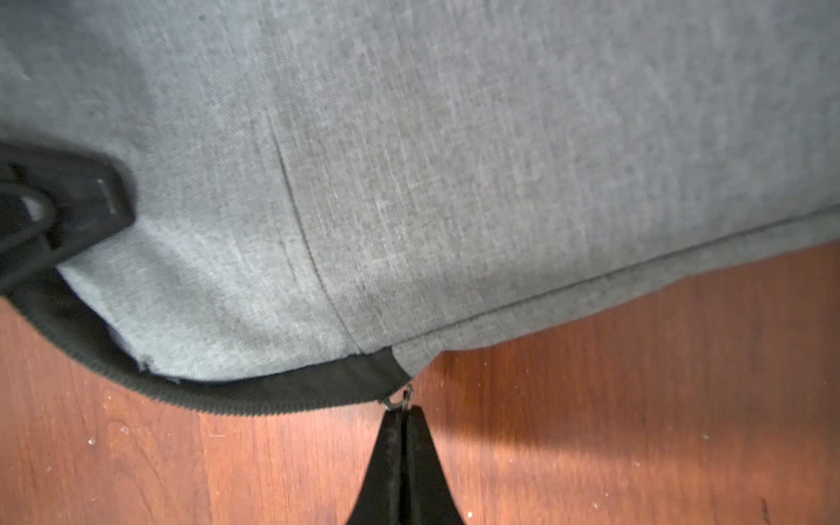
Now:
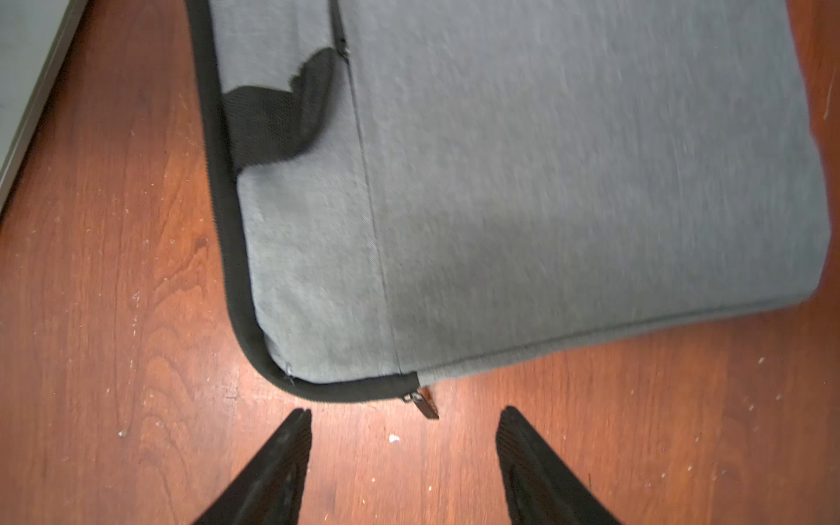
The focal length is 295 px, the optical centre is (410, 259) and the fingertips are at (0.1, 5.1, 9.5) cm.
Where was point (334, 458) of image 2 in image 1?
[327, 473]
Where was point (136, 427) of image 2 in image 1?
[103, 433]
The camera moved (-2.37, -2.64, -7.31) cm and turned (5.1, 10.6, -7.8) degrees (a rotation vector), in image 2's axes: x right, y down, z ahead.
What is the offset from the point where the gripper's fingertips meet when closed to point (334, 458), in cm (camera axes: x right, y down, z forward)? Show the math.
Match in image 1: (327, 473)
Lens distortion: small
Without the rotation = (327, 473) rotated by (-5.1, -10.6, 7.8) degrees = (219, 518)
Disparity in x = 219 - 334 = -115 px
Pixels from centre = 219 - 410 = -191 px
Depth = (focal length * move right - pixels from centre * move ahead) / disparity = (295 * (-2.37) - (-191) * (-7.31)) / (-115) = (-699.15 - 1396.21) / (-115) = -2095.36 / (-115) = 18.2 cm
Right of the camera ≈ -4.7 cm
Down from the camera ≈ 11.5 cm
From the fingertips = (right, down, depth) - fingertips = (-4.7, 11.5, 18.2) - (0.1, 5.1, 9.5) = (-4.8, 6.4, 8.7) cm
Between the fingers? no
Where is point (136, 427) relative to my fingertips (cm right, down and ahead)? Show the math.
Match in image 1: (103, 433)
Lens distortion: small
Without the rotation = (103, 433) rotated by (-5.1, -10.6, 7.8) degrees = (-102, 463)
Disparity in x = -102 - 136 = -238 px
Pixels from centre = -102 - 410 = -512 px
Depth = (focal length * move right - pixels from centre * move ahead) / disparity = (295 * (-2.37) - (-512) * (-7.31)) / (-238) = (-699.15 - 3742.72) / (-238) = -4441.87 / (-238) = 18.7 cm
Right of the camera ≈ -17.4 cm
Down from the camera ≈ 10.0 cm
From the fingertips = (right, down, depth) - fingertips = (-17.4, 10.0, 18.7) - (0.1, 5.1, 9.5) = (-17.5, 4.9, 9.2) cm
Between the fingers? no
